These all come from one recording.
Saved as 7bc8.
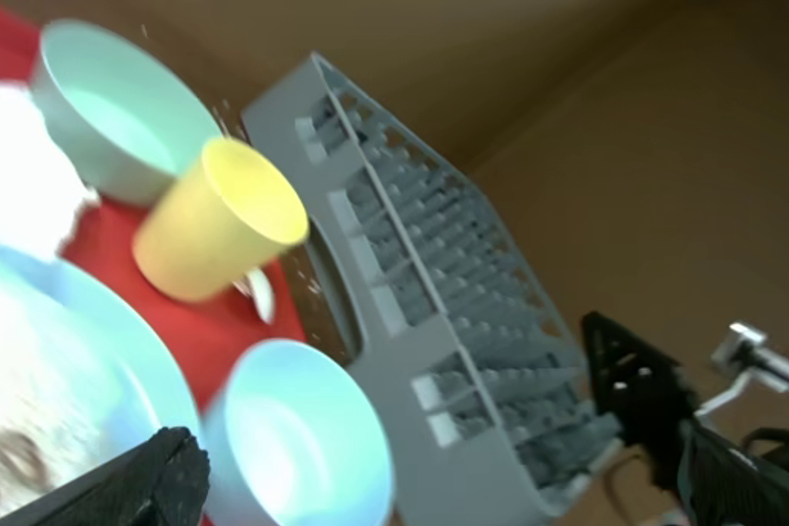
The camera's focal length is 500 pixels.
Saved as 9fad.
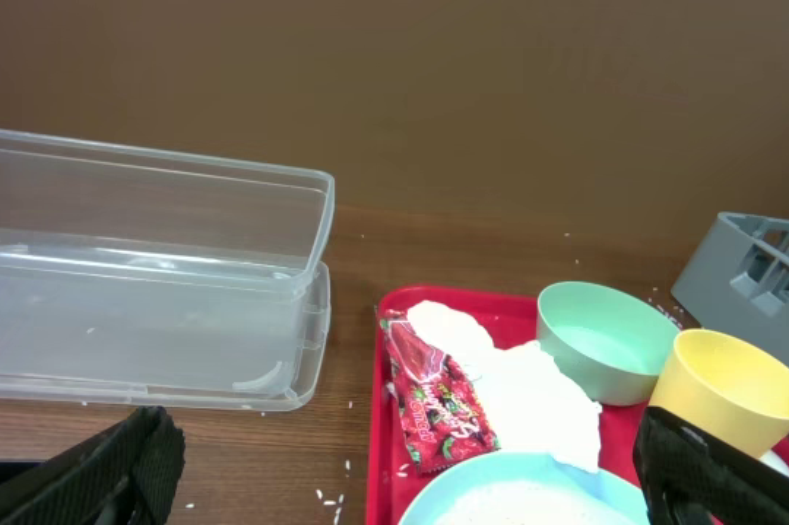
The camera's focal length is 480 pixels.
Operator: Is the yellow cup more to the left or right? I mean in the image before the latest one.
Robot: Left.
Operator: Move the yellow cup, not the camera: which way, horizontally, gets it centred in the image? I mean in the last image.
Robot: Left.
